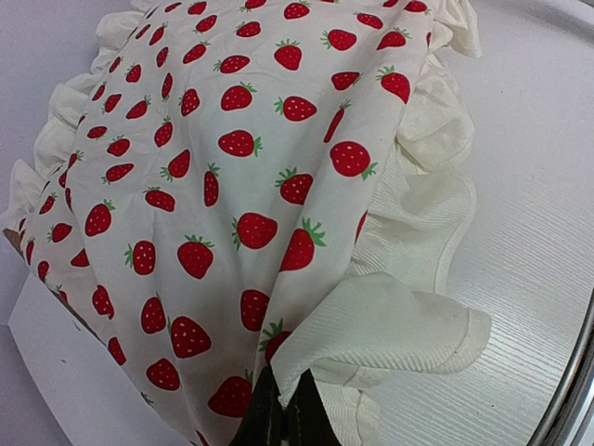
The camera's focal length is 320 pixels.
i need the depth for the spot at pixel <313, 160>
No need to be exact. The estimated depth of the spot at pixel <313, 160> from the camera is 15 cm.
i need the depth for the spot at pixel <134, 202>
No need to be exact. The estimated depth of the spot at pixel <134, 202> from the camera is 16 cm.
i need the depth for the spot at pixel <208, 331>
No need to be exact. The estimated depth of the spot at pixel <208, 331> from the camera is 13 cm.
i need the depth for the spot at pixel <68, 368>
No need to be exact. The estimated depth of the spot at pixel <68, 368> from the camera is 35 cm.
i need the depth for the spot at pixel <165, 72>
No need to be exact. The estimated depth of the spot at pixel <165, 72> from the camera is 19 cm.
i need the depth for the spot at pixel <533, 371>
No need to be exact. The estimated depth of the spot at pixel <533, 371> from the camera is 21 cm.
